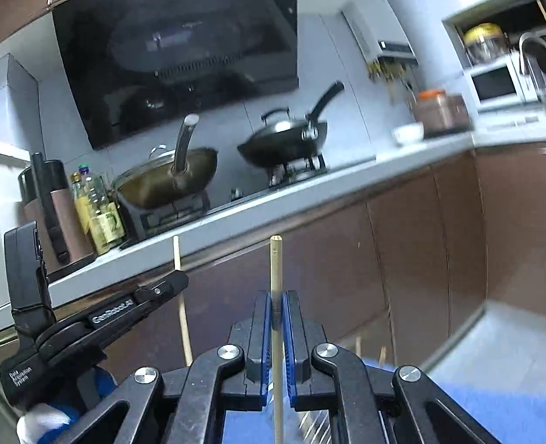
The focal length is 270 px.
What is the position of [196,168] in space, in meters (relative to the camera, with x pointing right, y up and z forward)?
(-0.202, 0.141, 0.683)

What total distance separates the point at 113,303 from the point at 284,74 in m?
1.136

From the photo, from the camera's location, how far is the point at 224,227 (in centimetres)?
49.9

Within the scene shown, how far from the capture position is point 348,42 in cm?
122.7

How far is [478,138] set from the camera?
0.743 meters

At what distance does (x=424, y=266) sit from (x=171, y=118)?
1030mm

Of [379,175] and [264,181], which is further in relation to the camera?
[264,181]

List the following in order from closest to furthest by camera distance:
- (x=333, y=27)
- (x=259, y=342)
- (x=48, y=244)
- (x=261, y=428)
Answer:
(x=259, y=342)
(x=261, y=428)
(x=48, y=244)
(x=333, y=27)

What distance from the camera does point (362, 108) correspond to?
127.0 cm

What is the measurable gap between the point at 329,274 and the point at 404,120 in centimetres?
124.2

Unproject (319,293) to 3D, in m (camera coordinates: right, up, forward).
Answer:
(0.104, -0.161, 0.585)

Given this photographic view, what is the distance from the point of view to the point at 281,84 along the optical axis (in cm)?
106.0

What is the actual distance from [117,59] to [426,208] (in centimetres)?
101.8

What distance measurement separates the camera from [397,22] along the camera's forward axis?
45.83 inches

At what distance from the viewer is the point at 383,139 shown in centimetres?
131.5

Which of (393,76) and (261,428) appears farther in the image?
(393,76)

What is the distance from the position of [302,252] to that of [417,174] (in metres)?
0.415

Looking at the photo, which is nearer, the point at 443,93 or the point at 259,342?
the point at 259,342

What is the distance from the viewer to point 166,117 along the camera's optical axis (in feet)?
3.052

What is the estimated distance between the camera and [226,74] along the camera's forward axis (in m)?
0.918

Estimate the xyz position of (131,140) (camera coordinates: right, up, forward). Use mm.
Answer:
(-560, 327, 927)

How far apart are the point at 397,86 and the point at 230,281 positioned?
1.492 m

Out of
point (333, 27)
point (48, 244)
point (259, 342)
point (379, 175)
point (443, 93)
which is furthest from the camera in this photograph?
point (333, 27)
